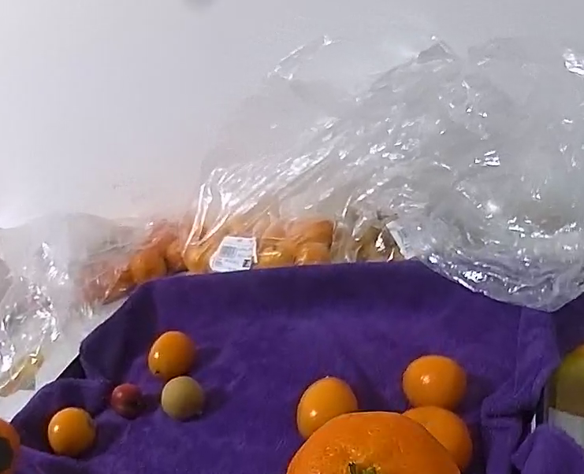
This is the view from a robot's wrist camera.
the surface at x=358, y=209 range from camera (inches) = 16.5
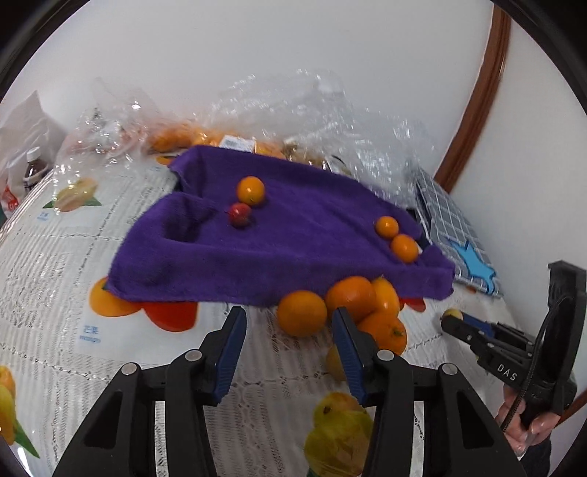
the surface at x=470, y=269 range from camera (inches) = 12.3
